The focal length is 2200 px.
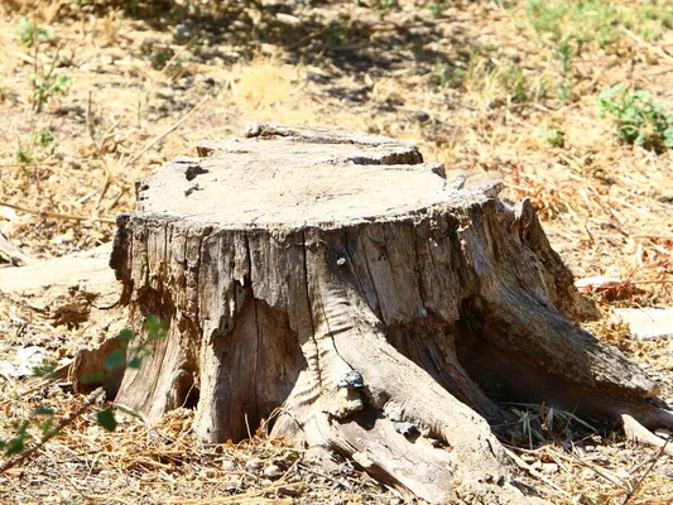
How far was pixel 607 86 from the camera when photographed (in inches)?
587

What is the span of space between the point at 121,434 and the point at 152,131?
6.14 m

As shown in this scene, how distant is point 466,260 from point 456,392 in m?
0.44

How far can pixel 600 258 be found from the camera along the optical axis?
10.6m

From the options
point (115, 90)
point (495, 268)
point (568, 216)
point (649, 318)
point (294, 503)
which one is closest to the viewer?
point (294, 503)

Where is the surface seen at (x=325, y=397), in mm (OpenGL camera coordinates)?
(-34, -435, -6625)

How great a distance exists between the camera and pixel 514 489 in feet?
19.6

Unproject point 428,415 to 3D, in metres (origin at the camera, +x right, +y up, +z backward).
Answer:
(0.27, -0.47, -6.37)

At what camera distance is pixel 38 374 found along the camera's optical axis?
177 inches

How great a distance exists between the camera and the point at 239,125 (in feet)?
43.4

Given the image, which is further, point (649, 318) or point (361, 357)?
point (649, 318)

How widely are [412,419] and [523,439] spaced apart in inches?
26.4

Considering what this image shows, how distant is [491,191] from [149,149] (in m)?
5.22

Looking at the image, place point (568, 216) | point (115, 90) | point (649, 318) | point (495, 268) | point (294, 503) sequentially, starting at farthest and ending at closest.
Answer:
1. point (115, 90)
2. point (568, 216)
3. point (649, 318)
4. point (495, 268)
5. point (294, 503)

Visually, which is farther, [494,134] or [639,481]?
[494,134]

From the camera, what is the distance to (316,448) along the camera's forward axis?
6.58 meters

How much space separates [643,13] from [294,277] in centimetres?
1043

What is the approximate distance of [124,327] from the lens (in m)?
7.43

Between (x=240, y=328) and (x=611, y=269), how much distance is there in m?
3.76

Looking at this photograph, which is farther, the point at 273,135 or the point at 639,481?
the point at 273,135

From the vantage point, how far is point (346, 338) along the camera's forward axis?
261 inches

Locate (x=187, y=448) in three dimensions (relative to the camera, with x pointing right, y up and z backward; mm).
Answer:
(-456, -601, -6737)

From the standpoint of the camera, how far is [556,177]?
1259 cm
